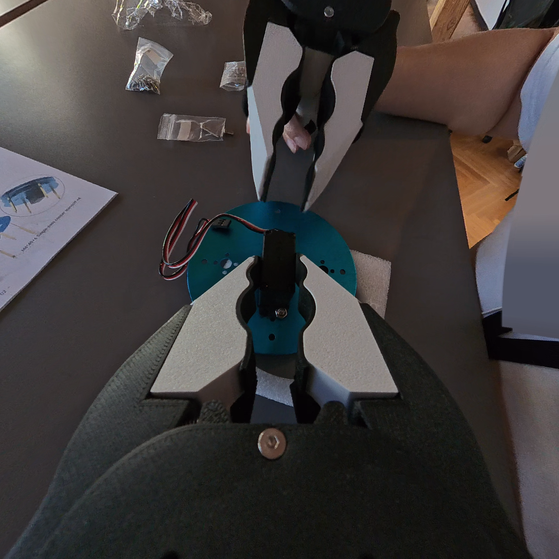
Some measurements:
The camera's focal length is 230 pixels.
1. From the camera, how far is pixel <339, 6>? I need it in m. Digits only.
0.140
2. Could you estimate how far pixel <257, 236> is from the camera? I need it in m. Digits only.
0.178
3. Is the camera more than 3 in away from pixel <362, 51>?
Yes
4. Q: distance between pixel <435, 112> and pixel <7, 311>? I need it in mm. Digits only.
432
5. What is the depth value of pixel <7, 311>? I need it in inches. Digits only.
6.1
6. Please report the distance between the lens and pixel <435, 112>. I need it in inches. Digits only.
10.6
